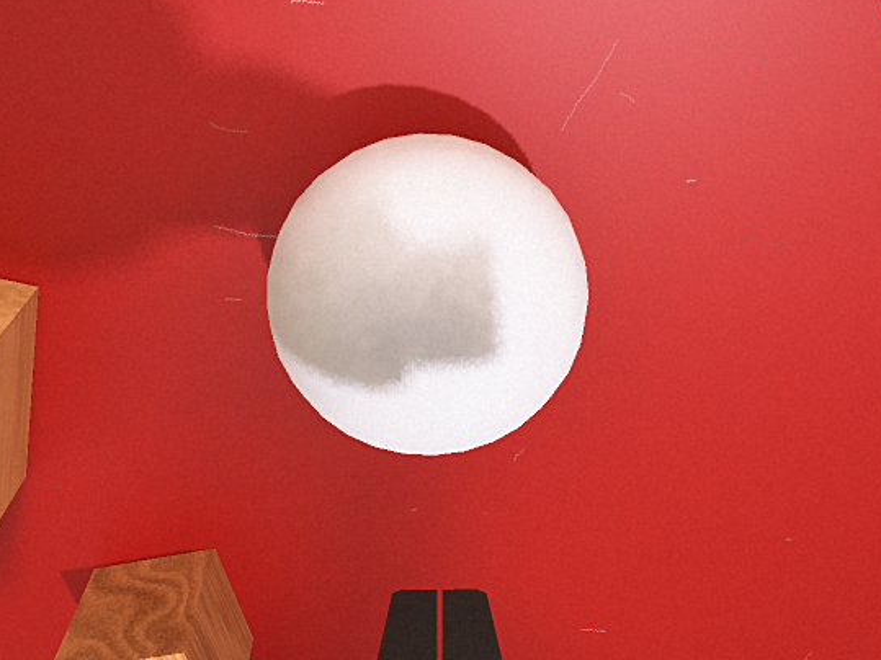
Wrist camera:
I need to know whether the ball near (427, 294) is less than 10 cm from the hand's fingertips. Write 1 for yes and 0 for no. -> 1
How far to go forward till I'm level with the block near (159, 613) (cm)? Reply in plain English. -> Depth-wise, along the approach, the block near (159, 613) lies in front of the fingers by 10.2 cm.
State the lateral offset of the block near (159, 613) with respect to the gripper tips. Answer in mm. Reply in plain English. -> For the fingers to line up with the block near (159, 613), the hand should shift 75 mm to the left.
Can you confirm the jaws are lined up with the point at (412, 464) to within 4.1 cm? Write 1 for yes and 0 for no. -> 0
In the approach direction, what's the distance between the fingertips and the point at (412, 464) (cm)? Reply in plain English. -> The along-axis distance from the fingertips to the point at (412, 464) works out to 12.3 cm.
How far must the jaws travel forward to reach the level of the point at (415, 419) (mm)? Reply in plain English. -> The remaining forward travel before the fingers are even with the point at (415, 419) is 55 mm.
